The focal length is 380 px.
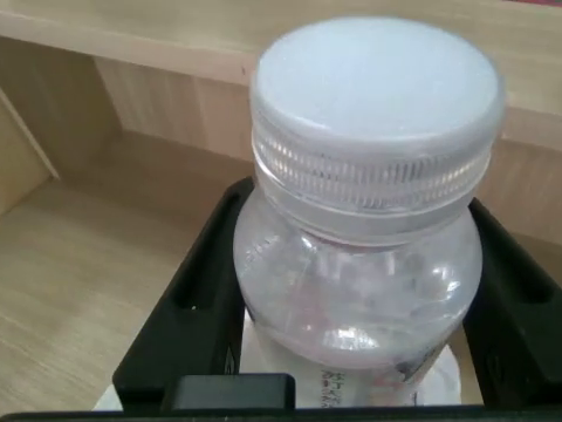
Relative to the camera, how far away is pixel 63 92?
59.4 cm

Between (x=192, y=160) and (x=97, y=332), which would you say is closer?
(x=97, y=332)

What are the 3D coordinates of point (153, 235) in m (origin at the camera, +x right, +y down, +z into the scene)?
(-0.161, 0.030, 0.505)

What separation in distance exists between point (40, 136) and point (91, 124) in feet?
0.273

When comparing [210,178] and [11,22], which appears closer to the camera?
[11,22]

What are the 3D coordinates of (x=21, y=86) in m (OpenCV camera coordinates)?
(-0.348, -0.168, 0.540)

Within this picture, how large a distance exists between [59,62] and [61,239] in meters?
0.262

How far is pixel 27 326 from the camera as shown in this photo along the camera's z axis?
0.429 m

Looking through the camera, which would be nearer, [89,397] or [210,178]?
[89,397]

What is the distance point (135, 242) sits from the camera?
0.499m

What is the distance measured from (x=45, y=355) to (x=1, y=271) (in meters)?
0.139

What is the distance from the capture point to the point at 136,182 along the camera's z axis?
22.49 inches

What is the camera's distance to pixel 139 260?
479 millimetres

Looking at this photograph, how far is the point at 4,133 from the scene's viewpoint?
21.28 inches

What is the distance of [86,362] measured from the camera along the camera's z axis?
1.308 ft

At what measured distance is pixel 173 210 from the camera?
1.747 feet

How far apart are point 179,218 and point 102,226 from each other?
0.099 meters

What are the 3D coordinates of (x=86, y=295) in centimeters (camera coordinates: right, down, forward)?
(-21.9, 9.6, 45.0)

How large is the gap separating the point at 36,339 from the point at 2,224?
19.5 centimetres

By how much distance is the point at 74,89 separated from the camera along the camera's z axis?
0.606m

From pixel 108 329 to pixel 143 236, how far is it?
0.127m
